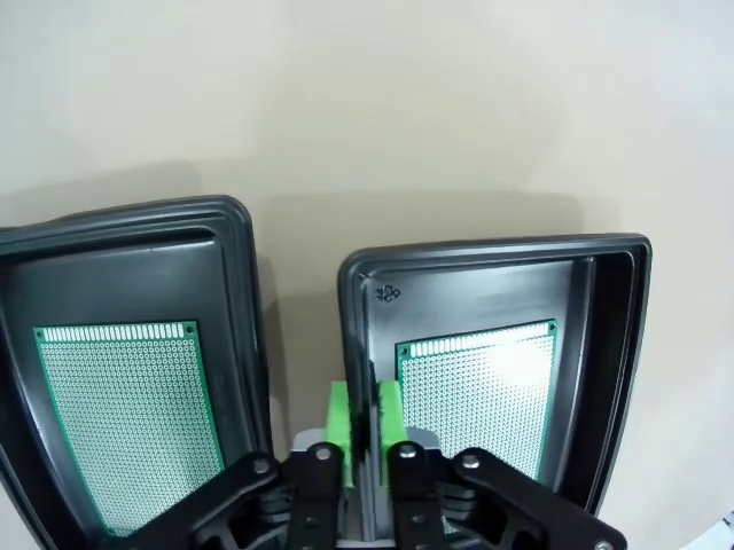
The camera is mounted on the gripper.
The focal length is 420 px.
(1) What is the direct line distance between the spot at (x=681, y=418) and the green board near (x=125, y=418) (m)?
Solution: They're about 0.348 m apart.
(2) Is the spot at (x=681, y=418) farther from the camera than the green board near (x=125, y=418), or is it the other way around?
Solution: The spot at (x=681, y=418) is further away.
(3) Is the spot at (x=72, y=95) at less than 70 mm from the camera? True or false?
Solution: false
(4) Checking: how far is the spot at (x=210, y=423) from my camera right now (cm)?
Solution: Maybe 15.9 cm.
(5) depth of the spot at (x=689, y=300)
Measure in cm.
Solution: It's roughly 20.5 cm from the lens.
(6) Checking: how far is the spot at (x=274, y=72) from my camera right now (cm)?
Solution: Around 13.9 cm.
